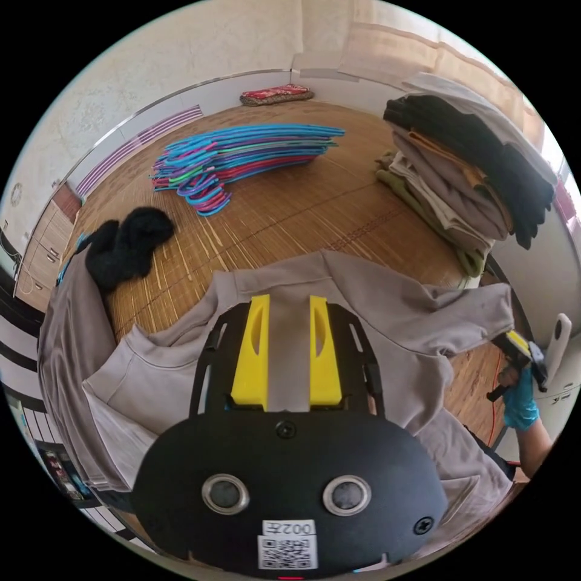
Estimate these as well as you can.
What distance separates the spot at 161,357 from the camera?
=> About 185 mm.
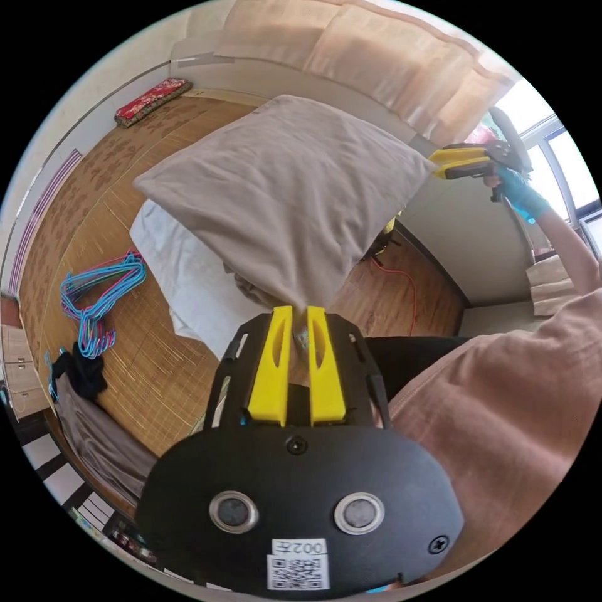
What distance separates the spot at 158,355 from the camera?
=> About 299 mm.
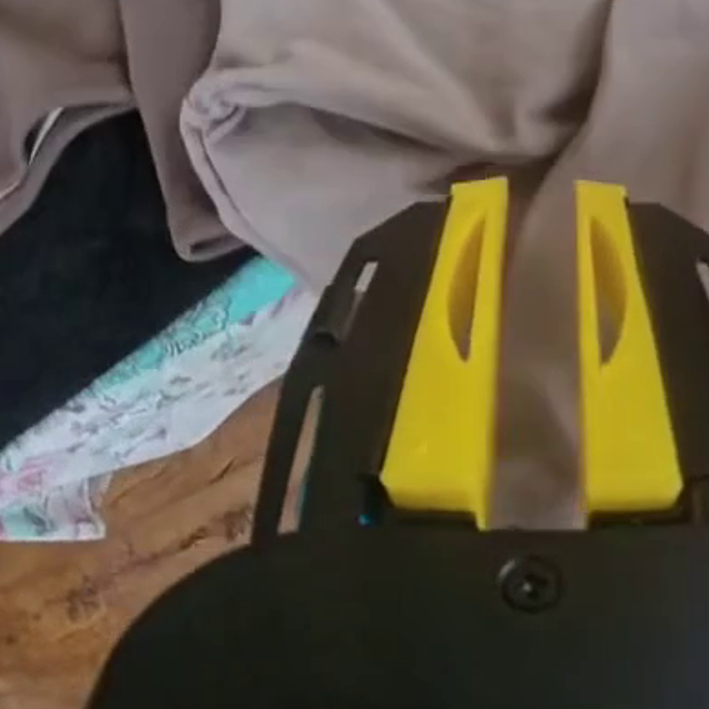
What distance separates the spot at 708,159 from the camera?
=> About 188 mm.
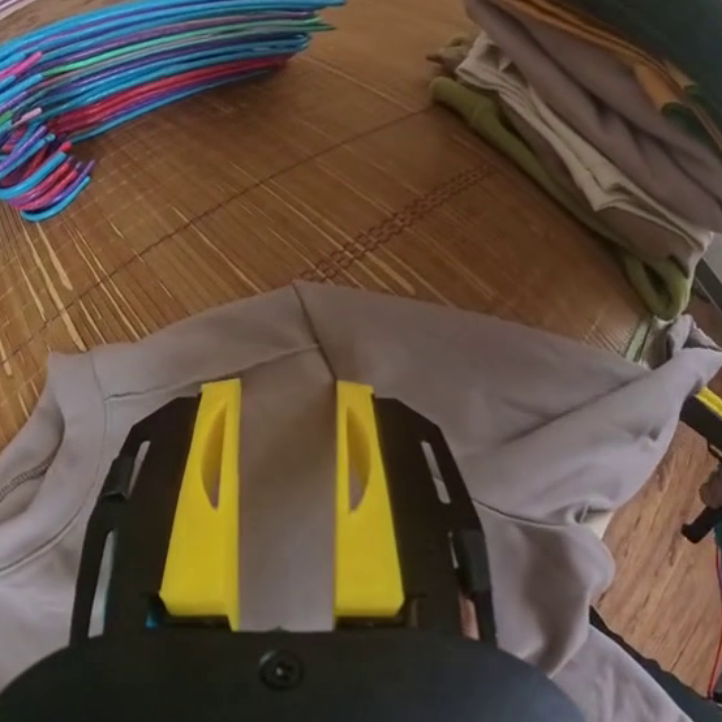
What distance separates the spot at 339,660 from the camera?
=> About 45 mm.
